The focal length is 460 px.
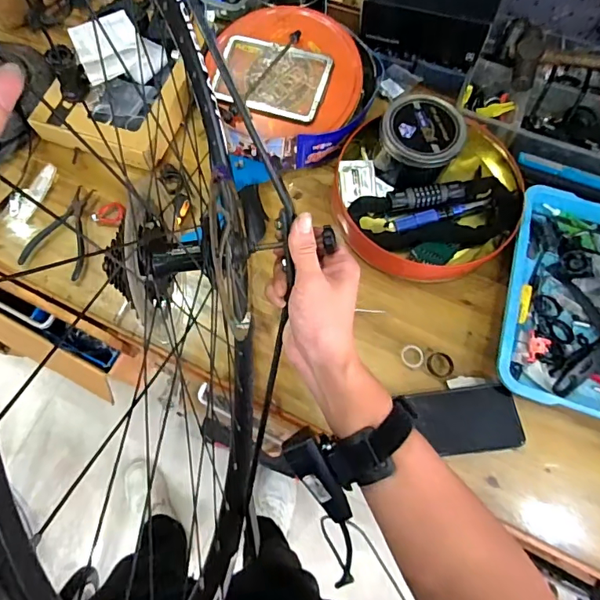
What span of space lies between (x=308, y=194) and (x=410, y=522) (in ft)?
1.74

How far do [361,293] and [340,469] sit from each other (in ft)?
1.27

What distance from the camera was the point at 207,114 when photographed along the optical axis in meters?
0.58

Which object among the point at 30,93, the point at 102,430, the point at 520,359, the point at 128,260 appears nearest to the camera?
the point at 128,260

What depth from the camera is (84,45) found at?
0.69 m

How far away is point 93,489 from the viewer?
1376 mm

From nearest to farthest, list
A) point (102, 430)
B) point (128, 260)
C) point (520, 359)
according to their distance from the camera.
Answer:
point (128, 260) → point (520, 359) → point (102, 430)

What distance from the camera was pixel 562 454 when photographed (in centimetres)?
69.1

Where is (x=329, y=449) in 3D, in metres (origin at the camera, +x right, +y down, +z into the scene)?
(0.020, 0.117, 0.401)

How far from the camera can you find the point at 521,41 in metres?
0.74

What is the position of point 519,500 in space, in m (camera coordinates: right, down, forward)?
(0.274, 0.246, 0.668)

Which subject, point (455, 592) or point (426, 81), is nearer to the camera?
point (455, 592)

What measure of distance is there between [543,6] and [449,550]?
0.84 metres

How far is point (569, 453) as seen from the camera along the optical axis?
693mm

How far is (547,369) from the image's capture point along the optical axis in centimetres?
69.5

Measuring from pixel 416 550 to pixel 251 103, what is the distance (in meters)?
0.62

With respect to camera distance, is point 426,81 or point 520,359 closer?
point 520,359

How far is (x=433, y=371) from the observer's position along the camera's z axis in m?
0.69

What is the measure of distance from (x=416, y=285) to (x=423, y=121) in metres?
0.25

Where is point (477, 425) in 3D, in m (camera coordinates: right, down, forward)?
(0.228, 0.156, 0.666)

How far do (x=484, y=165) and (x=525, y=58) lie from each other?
0.596ft

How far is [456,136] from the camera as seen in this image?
684 millimetres

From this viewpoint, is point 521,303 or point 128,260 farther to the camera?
point 521,303
